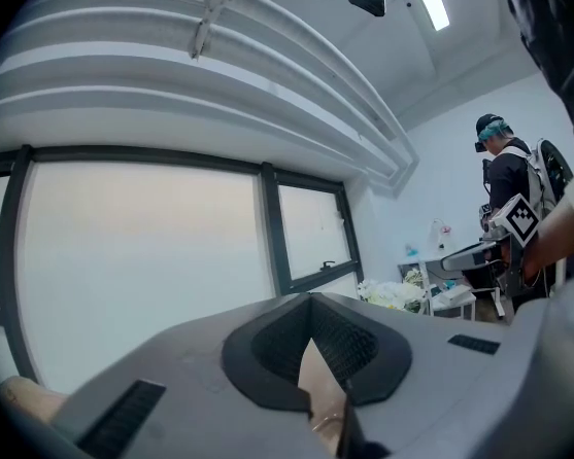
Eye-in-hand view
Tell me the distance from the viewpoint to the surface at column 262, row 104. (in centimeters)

76.3

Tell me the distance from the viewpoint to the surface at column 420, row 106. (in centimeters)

131.9

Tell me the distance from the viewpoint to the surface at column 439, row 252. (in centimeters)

122.6

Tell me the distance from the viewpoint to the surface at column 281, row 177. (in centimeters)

111.1

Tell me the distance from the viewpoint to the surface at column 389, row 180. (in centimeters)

189.4

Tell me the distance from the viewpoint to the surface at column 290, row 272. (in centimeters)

99.2

